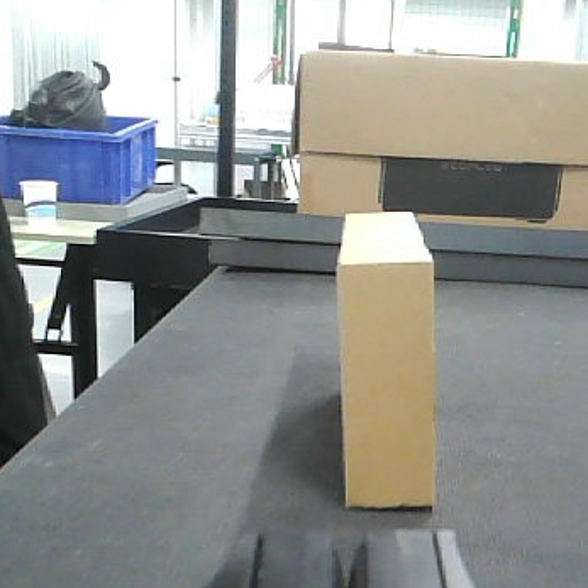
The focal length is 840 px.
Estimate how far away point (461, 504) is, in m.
0.513
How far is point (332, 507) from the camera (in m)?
0.501
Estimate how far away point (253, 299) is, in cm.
100.4
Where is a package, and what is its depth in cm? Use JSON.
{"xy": [385, 360], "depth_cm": 48.1}
